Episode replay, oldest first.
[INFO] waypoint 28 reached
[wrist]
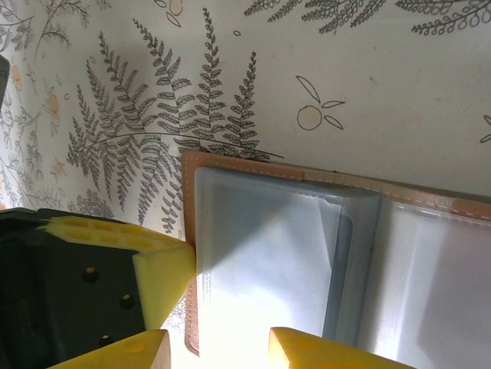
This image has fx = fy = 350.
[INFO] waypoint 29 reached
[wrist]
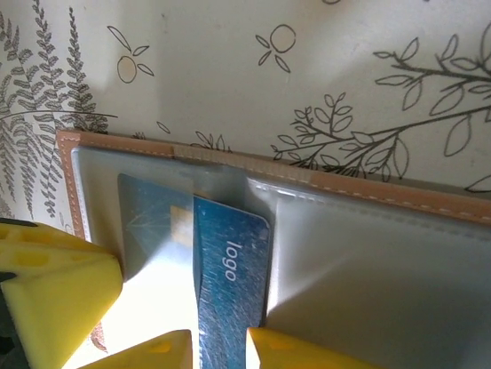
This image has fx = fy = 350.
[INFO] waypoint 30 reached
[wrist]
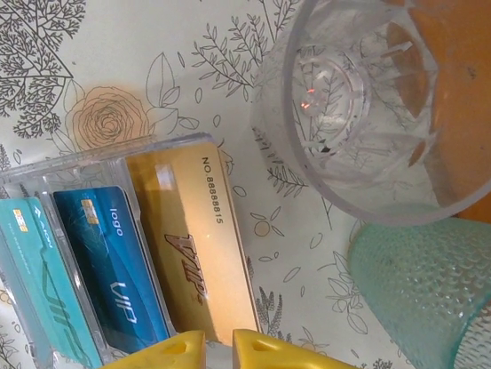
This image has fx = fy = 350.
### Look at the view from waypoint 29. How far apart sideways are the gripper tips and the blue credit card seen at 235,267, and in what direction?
4 mm to the right to line up with the blue credit card seen at 235,267.

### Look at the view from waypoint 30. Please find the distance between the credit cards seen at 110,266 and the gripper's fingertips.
The fingertips are 77 mm from the credit cards seen at 110,266.

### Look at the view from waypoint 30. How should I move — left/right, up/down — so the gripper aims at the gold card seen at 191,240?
Just 11 mm to the left and 2 mm up.

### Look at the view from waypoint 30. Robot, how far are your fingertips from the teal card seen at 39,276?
I'd put it at 112 mm.

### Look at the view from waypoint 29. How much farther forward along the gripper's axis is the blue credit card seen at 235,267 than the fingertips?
Around 7 mm to go.

